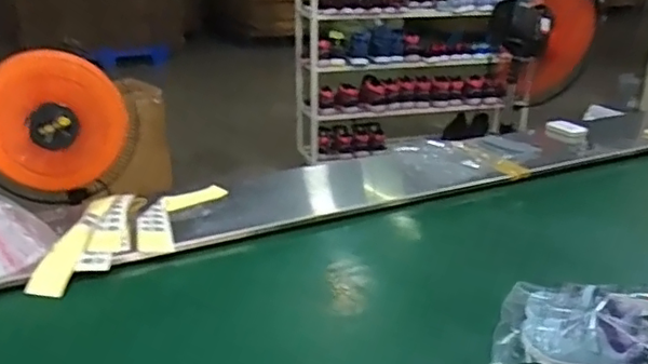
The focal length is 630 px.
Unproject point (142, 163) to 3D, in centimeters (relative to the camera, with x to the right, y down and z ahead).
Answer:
(-71.4, -7.1, 249.5)

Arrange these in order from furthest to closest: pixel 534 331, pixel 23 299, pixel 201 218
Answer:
pixel 201 218 → pixel 23 299 → pixel 534 331

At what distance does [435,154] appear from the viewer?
141.8 centimetres

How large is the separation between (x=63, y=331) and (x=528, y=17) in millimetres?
1570

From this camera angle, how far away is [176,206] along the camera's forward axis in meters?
1.166

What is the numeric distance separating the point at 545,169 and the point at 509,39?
72.9 centimetres

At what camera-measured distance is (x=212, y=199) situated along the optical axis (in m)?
1.199

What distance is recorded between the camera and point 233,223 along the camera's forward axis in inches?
44.47

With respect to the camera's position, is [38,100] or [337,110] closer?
[38,100]

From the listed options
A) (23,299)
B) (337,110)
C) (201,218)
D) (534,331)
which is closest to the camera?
(534,331)

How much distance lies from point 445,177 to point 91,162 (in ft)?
2.392

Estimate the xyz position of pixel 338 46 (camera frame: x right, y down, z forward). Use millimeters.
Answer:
(61, -567, 2706)

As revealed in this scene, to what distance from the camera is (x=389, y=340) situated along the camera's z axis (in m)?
0.851

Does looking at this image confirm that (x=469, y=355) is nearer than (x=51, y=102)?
Yes

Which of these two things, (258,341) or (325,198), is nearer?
(258,341)

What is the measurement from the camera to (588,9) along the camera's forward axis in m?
2.007

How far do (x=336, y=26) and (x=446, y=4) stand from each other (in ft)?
1.521

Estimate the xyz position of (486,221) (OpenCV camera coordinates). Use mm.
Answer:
(307, 76, 1195)

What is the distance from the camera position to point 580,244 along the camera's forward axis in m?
1.216

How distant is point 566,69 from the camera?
6.827 feet

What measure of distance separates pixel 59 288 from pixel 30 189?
420mm

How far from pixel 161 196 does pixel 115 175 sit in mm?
243

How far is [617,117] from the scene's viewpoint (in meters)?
1.684
